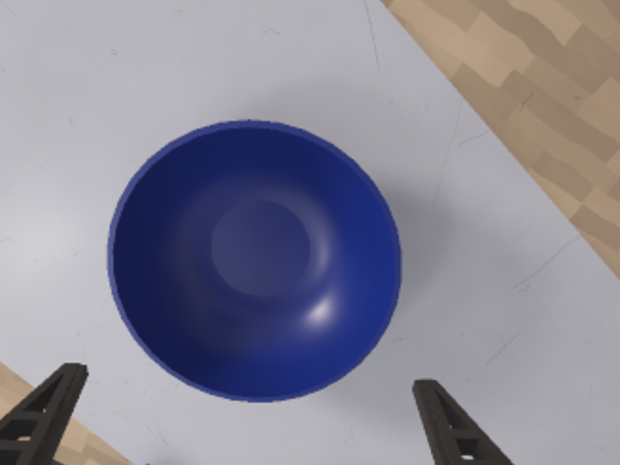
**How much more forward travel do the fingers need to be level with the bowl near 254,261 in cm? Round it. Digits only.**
14

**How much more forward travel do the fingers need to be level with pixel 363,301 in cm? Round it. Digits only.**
11

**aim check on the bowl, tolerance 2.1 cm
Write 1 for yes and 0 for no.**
0

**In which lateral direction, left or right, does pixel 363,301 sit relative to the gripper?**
right

